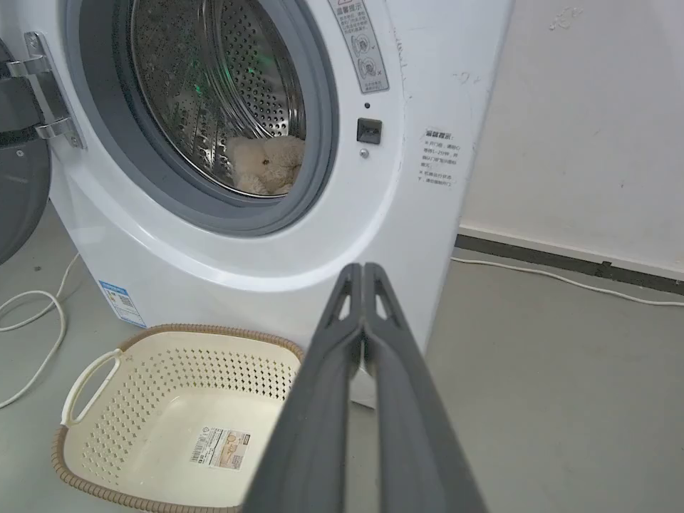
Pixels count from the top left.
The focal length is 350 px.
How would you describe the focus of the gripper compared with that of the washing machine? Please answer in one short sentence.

The gripper appears somewhat blurred, whereas the washing machine is in clearer focus.

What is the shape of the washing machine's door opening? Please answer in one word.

Round

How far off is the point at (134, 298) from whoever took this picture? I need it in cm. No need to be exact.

64 cm.

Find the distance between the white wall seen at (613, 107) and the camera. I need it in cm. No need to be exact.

66 cm.

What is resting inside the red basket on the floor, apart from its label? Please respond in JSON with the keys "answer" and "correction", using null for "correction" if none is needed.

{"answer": "Nothing; the basket is empty.", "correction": "The basket is cream-coloured, not red."}

